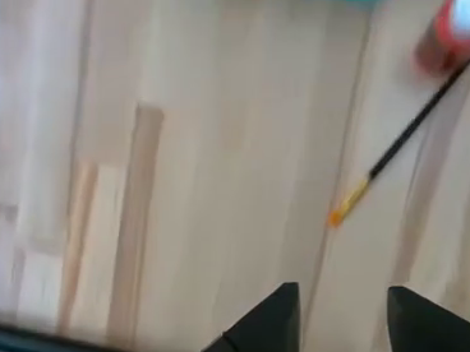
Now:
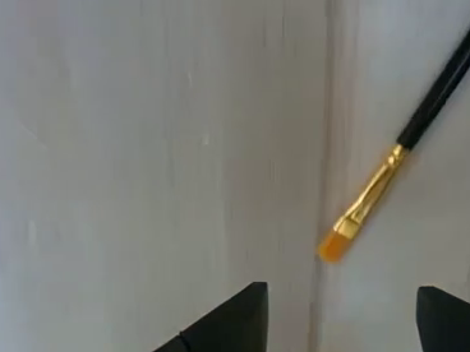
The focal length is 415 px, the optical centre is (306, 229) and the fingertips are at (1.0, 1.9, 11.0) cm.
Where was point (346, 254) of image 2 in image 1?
[340, 224]
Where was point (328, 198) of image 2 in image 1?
[337, 192]
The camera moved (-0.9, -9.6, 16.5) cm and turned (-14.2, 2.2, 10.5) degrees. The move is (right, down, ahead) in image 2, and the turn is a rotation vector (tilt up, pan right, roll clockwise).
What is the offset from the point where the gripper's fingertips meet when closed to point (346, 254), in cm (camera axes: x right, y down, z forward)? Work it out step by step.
In image 1: (340, 224)
Lens distortion: small
With the camera's turn undone = (340, 224) rotated by (14.2, -2.2, -10.5) degrees = (314, 114)
Parallax in y = 114 - 254 = -140 px
Pixels from centre = 114 - 229 = -115 px
Depth = (focal length · move down - pixels from centre · move ahead) / parallax = (415 · (-9.6) - (-115) · 16.5) / (-140) = (-3984 - (-1897.5)) / (-140) = -2086.5 / (-140) = 14.9 cm
Right of the camera = (x - centre x) · depth / focal length = (346 - 306) · 14.9 / 415 = 1.4 cm
Down from the camera = (y - centre y) · depth / focal length = (254 - 229) · 14.9 / 415 = 0.9 cm
Offset = (right, down, depth) - fingertips = (1.4, 0.9, 14.9) - (1.0, 1.9, 11.0) = (0.4, -1.0, 3.9) cm
Between the fingers? no
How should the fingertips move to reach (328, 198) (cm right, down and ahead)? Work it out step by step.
In image 1: (337, 192)
Lens distortion: small
With the camera's turn undone = (337, 192) rotated by (14.2, -2.2, -10.5) degrees = (305, 81)
Parallax in y = 81 - 198 = -117 px
Pixels from centre = 81 - 229 = -148 px
Depth = (focal length · move down - pixels from centre · move ahead) / parallax = (415 · (-9.6) - (-148) · 16.5) / (-117) = (-3984 - (-2442)) / (-117) = -1542 / (-117) = 13.2 cm
Right of the camera = (x - centre x) · depth / focal length = (328 - 306) · 13.2 / 415 = 0.7 cm
Down from the camera = (y - centre y) · depth / focal length = (198 - 229) · 13.2 / 415 = -1.0 cm
Offset = (right, down, depth) - fingertips = (0.7, -1.0, 13.2) - (1.0, 1.9, 11.0) = (-0.3, -2.9, 2.2) cm
Between the fingers? no
